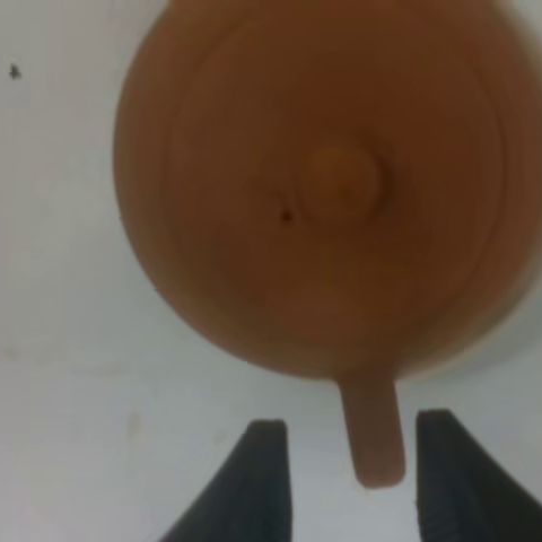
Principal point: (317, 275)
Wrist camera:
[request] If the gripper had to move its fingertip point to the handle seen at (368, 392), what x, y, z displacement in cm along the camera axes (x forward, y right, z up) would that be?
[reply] 6.9, 1.0, -0.2
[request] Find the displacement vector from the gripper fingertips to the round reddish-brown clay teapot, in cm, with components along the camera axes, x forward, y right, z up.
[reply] 4.9, -1.1, 6.2
